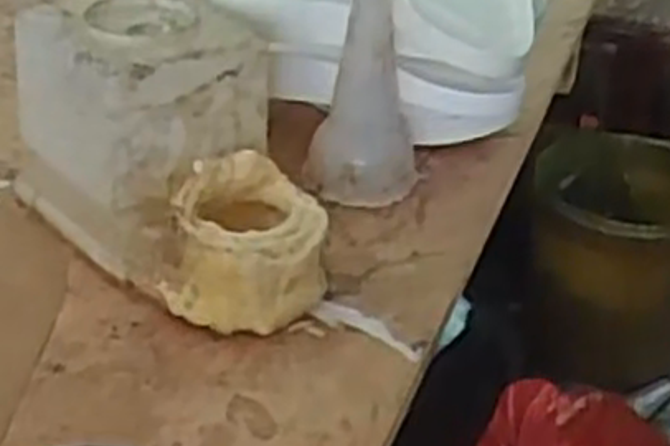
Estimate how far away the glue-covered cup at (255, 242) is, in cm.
62.4
